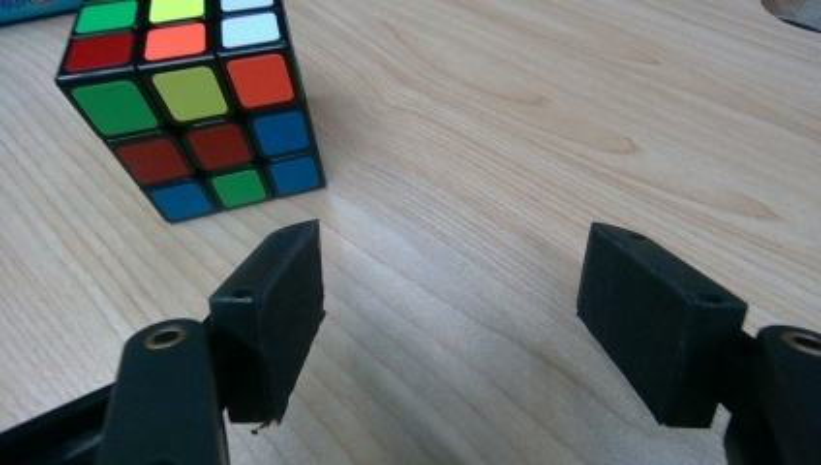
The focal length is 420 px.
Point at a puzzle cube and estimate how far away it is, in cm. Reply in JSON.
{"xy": [179, 80], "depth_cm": 10.5}
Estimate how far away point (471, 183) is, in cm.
15.3
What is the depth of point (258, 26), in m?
0.110
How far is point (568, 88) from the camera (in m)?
0.186
